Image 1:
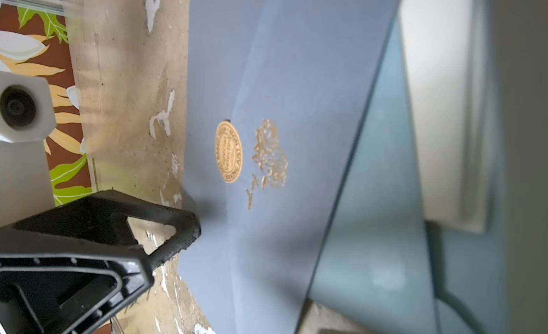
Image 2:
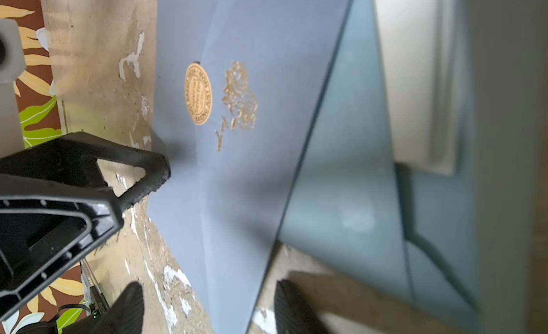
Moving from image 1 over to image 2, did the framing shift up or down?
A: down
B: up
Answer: A
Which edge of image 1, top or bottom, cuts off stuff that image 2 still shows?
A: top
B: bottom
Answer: B
